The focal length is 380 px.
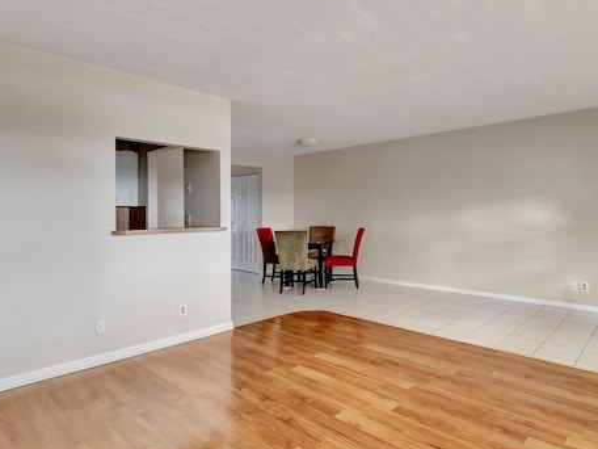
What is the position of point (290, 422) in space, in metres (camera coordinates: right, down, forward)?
(-0.04, 1.16, 2.24)

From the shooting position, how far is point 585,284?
4.20m

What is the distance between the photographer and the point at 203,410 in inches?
95.7

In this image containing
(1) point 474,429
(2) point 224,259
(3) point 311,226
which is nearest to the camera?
(1) point 474,429

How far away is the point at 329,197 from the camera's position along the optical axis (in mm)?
7223

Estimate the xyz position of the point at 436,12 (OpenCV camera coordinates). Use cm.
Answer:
(81, -124, 211)

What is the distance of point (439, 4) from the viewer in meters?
2.03

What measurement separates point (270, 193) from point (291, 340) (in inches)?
166

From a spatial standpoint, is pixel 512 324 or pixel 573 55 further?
pixel 512 324

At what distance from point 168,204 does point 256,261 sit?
3.15 m

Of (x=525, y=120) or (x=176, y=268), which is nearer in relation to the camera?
(x=176, y=268)

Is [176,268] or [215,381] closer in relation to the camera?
[215,381]

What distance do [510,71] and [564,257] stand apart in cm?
265

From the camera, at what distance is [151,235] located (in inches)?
138

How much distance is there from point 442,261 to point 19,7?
5.33 metres

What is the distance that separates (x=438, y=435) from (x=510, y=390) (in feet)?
2.70

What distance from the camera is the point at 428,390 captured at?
8.34 feet

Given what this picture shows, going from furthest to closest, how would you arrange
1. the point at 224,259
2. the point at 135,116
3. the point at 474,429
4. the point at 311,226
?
the point at 311,226 → the point at 224,259 → the point at 135,116 → the point at 474,429

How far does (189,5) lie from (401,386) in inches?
109

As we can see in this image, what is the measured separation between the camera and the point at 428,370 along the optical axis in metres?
2.86

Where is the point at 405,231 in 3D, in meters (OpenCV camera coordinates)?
(1.78, 0.12, 6.05)

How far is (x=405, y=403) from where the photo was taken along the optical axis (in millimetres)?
2383

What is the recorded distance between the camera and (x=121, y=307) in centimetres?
335
